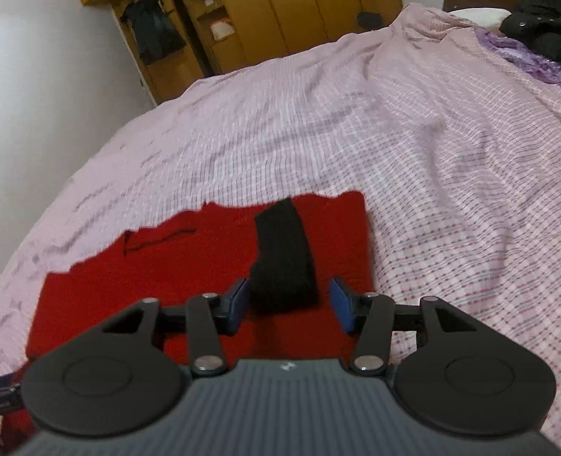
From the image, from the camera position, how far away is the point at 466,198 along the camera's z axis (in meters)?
0.192

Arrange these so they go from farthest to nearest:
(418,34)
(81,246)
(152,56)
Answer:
1. (152,56)
2. (418,34)
3. (81,246)

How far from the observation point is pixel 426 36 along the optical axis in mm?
684

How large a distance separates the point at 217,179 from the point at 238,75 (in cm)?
96.4

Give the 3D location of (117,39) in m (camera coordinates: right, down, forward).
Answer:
(-2.084, -2.340, 2.371)

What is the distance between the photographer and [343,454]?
32mm

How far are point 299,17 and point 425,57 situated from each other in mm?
2206

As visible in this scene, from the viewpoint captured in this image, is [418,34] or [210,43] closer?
[418,34]

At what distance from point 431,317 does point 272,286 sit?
0.107m

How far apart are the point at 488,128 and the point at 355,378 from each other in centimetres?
34.6

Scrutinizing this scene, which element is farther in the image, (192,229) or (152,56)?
(152,56)

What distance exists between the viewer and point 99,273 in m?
0.299

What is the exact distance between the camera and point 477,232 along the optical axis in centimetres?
16.4

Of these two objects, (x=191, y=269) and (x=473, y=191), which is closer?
(x=473, y=191)

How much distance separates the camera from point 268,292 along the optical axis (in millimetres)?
166

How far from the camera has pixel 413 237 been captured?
0.181m

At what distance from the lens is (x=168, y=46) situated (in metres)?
2.365

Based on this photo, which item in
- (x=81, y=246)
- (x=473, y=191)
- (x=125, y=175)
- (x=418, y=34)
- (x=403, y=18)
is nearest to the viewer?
(x=473, y=191)

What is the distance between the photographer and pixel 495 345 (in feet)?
0.169

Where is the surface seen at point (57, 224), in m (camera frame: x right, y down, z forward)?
(-0.594, -0.006, 0.548)

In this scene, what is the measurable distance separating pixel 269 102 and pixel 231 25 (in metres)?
2.400

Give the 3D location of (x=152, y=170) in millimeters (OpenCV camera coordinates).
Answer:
(-267, -118, 519)

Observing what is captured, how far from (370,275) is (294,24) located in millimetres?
2692
